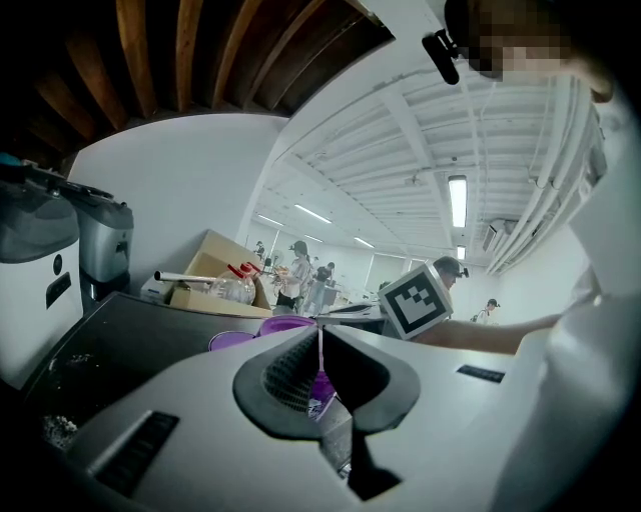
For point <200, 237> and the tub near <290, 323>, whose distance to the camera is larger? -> point <200, 237>
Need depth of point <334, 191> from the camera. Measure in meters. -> 2.76
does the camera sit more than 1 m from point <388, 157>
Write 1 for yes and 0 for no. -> 1
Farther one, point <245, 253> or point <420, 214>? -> point <420, 214>
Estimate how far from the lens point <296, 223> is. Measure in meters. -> 5.03
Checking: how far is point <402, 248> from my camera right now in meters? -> 4.11
